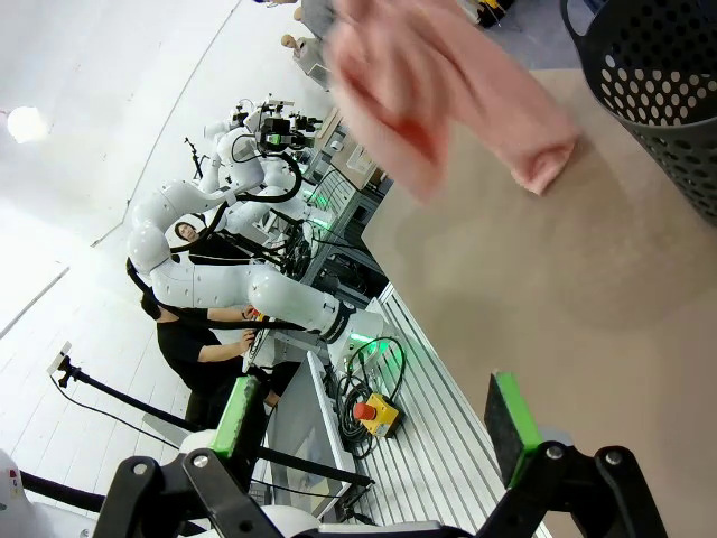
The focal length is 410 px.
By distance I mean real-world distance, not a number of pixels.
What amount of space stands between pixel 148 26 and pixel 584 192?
12.320ft

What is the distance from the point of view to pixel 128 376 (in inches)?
98.69

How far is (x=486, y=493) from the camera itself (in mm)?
591

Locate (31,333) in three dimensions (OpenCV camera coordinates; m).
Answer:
(-2.277, 0.394, 2.133)

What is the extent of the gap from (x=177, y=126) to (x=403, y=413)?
338.7cm

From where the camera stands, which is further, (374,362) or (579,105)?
(374,362)

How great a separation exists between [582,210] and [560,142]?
11.7cm

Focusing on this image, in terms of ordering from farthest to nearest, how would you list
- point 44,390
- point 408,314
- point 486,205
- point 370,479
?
point 44,390, point 408,314, point 370,479, point 486,205

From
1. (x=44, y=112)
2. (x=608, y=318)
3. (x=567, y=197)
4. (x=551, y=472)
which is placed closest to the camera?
(x=551, y=472)

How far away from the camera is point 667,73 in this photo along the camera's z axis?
12.21 inches

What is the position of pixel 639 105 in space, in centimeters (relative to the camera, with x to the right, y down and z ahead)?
(29.6, -18.1, 32.8)

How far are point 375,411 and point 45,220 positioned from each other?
4068 mm

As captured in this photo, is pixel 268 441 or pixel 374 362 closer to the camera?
pixel 374 362

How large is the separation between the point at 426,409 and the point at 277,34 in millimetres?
3446

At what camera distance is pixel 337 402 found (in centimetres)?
115.4

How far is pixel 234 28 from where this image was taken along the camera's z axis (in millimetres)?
2987

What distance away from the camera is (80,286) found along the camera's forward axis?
2883 mm

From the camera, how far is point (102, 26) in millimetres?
2598

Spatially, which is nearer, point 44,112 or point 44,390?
point 44,390

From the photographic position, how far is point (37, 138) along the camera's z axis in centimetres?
284.6

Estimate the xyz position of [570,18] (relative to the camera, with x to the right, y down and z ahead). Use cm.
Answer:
(156.8, -191.4, 226.9)

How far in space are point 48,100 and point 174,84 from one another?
1.321 m

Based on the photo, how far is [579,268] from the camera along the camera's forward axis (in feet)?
1.572
